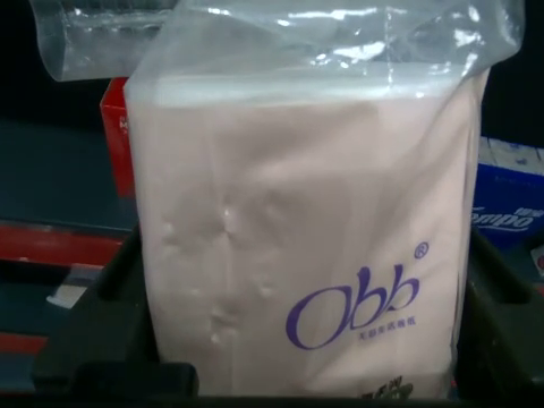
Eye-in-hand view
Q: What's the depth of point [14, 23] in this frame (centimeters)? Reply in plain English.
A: The distance from the camera to point [14, 23] is 37.4 centimeters.
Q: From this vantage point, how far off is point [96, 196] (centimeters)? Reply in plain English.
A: The z-distance from the camera to point [96, 196] is 40.6 centimeters.
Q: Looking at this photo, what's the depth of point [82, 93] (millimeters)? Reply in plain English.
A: Measured from the camera, point [82, 93] is 428 millimeters away.
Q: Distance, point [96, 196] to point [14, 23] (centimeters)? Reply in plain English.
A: The distance separating point [96, 196] and point [14, 23] is roughly 19.2 centimeters.
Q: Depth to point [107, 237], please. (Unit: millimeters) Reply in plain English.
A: The z-distance from the camera to point [107, 237] is 386 millimeters.
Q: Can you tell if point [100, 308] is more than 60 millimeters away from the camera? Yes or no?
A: yes
